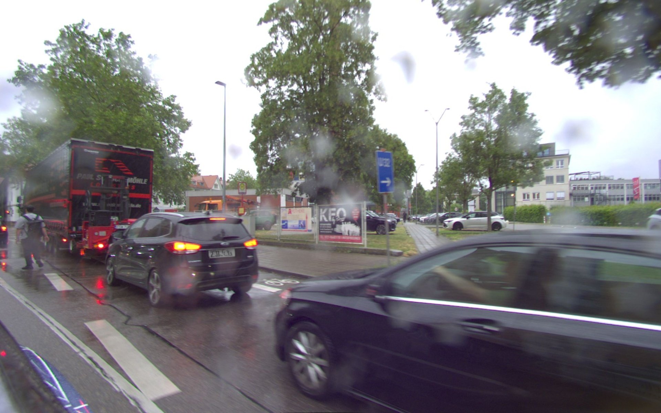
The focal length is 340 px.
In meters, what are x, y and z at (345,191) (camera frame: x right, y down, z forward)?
(1.03, -0.68, 17.90)

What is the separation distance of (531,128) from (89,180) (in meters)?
21.2

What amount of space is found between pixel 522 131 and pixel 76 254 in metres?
21.6

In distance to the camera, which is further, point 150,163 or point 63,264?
point 150,163

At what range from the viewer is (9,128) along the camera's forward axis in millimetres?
55093

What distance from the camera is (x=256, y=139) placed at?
19.2 metres

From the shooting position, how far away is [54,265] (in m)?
10.8

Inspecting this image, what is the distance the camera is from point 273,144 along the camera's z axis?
53.8ft

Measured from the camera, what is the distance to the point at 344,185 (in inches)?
691

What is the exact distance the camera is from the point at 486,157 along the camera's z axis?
68.8 ft

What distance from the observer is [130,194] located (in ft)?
38.3

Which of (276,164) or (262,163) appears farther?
(276,164)

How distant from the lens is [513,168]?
20876 mm

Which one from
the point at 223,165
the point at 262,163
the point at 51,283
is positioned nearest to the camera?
the point at 51,283

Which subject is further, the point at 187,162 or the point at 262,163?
the point at 187,162

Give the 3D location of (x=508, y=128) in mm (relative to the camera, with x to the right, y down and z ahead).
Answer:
(10719, -4338, 20079)

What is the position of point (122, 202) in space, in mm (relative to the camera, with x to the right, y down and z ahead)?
(-7370, -85, 12499)

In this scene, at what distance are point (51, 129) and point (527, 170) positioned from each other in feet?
112

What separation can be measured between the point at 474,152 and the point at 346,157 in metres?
11.2

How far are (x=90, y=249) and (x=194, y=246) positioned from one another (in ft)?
23.7

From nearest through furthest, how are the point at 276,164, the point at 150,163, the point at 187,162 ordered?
the point at 150,163 < the point at 276,164 < the point at 187,162

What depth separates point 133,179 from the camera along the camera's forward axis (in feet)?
41.8

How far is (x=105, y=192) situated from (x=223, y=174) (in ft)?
25.3
